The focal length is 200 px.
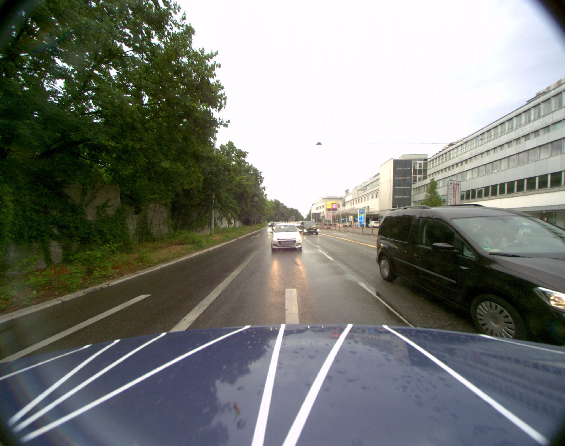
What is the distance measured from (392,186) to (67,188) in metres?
60.4

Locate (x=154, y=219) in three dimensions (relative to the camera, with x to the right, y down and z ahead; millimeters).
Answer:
(-8510, -370, 13095)

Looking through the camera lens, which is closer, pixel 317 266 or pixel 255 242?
pixel 317 266

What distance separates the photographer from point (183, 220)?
58.7ft

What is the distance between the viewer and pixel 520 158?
27424 millimetres

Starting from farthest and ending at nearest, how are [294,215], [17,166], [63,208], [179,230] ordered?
[294,215]
[179,230]
[63,208]
[17,166]

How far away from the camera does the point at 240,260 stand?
29.8 ft

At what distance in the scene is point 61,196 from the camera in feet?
24.4

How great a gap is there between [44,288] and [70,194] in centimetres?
455

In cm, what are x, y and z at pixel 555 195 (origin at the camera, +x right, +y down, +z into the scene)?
(2943, -323, 2152)

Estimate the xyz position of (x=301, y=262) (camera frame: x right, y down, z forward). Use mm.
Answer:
(744, 1527, 8097)

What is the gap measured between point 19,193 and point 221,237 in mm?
12626

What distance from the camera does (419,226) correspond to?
152 inches

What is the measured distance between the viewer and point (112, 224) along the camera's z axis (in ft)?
28.0

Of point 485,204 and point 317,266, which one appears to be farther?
point 485,204

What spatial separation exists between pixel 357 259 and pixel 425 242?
5.00 meters

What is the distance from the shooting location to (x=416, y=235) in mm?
3779

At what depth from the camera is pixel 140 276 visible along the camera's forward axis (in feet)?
21.7

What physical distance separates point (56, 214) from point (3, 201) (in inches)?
138

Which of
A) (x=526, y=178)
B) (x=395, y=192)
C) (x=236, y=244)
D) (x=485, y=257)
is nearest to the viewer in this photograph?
(x=485, y=257)

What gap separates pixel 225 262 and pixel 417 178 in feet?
204

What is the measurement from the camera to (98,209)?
838 centimetres
